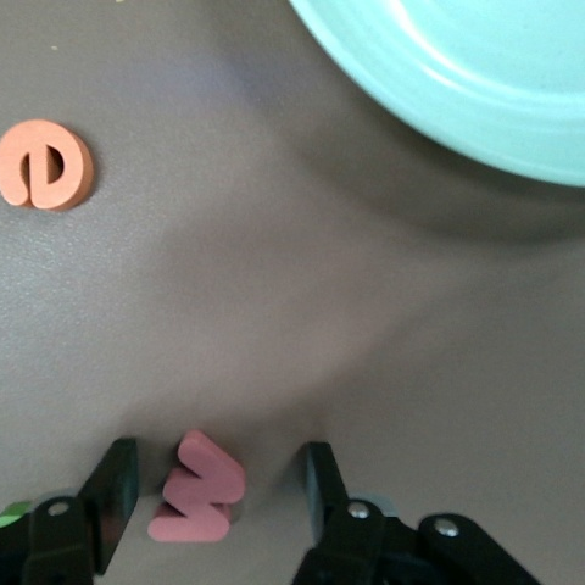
- end effector tip to the blue plate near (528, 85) distance (m): 0.15
